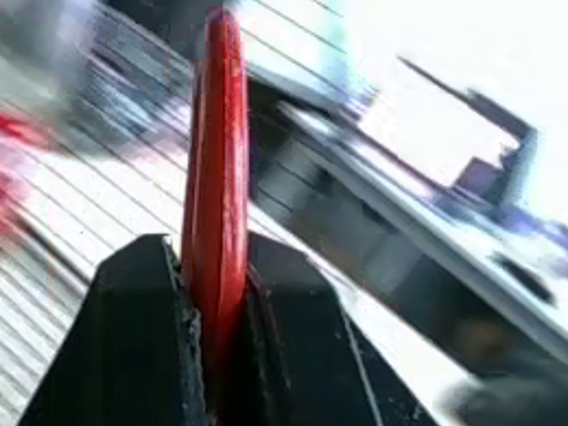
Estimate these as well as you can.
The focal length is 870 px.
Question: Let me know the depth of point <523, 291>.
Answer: 129.8 centimeters

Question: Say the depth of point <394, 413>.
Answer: 7.2 centimeters

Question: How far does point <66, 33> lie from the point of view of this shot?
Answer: 19.9 centimeters

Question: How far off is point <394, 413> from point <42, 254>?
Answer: 33.8 centimeters

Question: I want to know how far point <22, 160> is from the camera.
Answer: 20.3 centimeters

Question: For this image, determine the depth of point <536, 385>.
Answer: 22.6 centimeters

